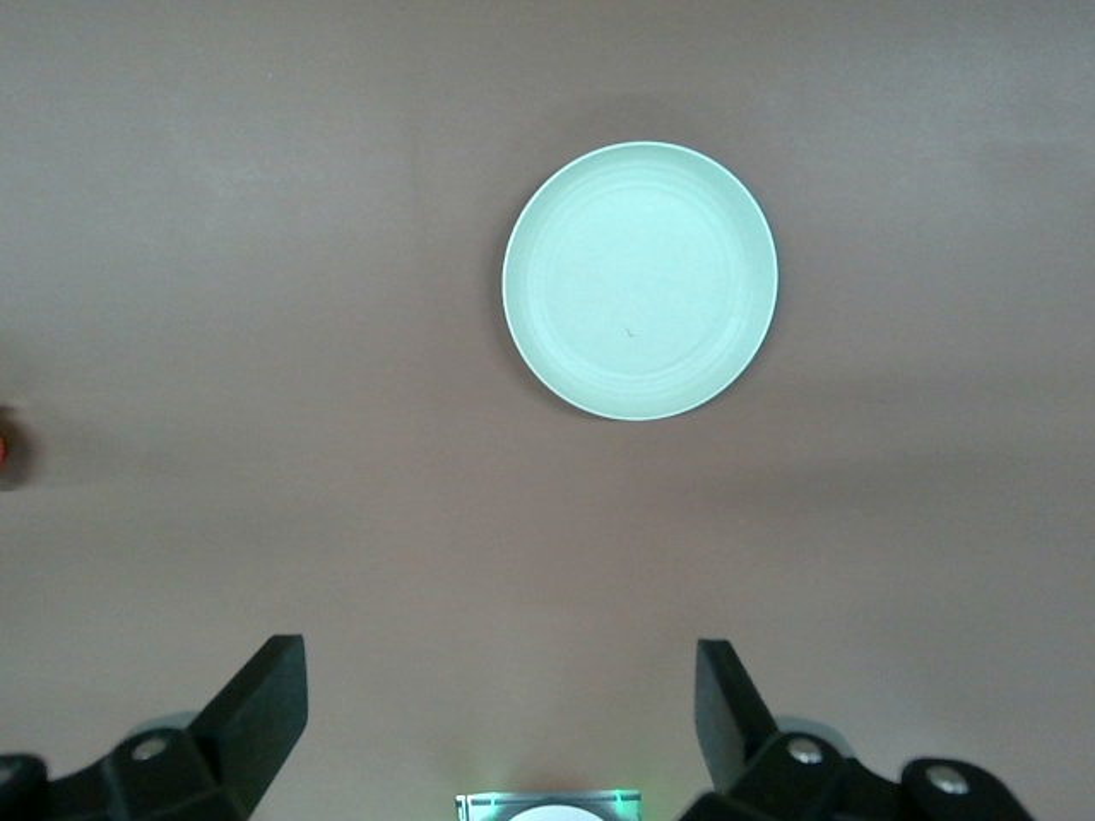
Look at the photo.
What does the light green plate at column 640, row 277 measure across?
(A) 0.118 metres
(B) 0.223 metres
(B) 0.223 metres
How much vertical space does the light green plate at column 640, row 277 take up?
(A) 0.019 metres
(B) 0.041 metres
(A) 0.019 metres
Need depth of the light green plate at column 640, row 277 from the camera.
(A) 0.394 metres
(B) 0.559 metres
(B) 0.559 metres
